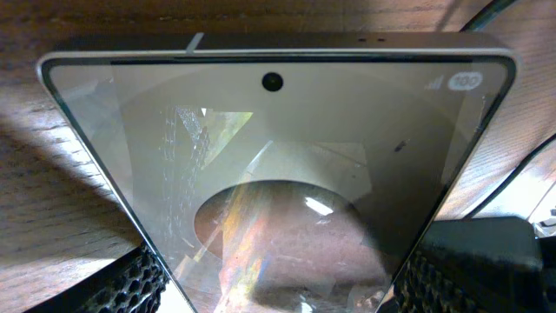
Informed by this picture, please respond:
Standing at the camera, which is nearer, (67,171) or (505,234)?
(67,171)

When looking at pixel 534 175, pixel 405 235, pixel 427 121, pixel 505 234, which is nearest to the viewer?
pixel 427 121

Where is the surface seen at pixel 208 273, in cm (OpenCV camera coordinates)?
(-2.3, 3.7, 9.0)

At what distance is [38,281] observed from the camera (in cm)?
7.9

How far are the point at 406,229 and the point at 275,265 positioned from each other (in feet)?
0.130

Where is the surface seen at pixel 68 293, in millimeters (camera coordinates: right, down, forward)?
(-46, 30, 61)

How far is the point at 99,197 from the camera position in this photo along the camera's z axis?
7.3cm

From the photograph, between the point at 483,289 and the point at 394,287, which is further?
the point at 394,287

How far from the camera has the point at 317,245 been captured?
8.1 centimetres

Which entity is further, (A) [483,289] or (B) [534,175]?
(B) [534,175]

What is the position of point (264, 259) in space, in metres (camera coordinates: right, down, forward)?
(-0.005, 0.031, 0.086)

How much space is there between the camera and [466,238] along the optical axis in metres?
0.104

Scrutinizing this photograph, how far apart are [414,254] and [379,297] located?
27mm

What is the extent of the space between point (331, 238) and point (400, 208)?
0.020 meters

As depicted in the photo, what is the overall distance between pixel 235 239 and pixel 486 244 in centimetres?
9.5

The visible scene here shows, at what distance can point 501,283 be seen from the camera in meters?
0.124

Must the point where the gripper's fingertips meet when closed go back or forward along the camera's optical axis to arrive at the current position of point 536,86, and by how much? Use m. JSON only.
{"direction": "forward", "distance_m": 0.070}

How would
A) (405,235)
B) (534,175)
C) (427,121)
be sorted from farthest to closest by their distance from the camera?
1. (534,175)
2. (405,235)
3. (427,121)

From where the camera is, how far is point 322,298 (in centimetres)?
10.0

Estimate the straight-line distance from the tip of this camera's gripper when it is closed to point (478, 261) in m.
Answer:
0.087

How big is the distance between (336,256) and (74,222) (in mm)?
73

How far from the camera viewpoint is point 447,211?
0.235 m

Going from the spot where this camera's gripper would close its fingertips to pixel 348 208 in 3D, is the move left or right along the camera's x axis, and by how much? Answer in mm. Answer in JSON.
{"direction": "right", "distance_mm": 18}

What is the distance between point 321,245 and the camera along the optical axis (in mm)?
81

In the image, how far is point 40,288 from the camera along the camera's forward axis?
3.20 inches

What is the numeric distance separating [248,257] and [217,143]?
0.139 feet

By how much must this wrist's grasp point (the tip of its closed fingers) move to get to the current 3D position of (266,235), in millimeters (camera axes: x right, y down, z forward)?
(-3, -12, -17)
